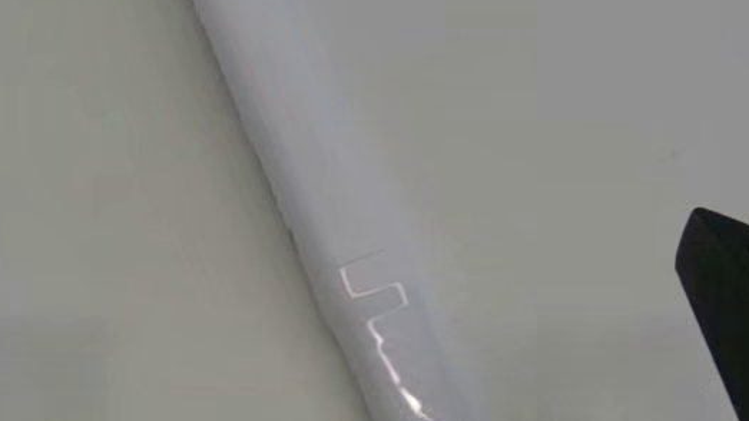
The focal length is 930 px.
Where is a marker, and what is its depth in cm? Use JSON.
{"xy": [335, 195], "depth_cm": 16.7}
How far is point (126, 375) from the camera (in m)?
0.162
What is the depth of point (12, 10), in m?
0.184
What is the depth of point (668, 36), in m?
0.187
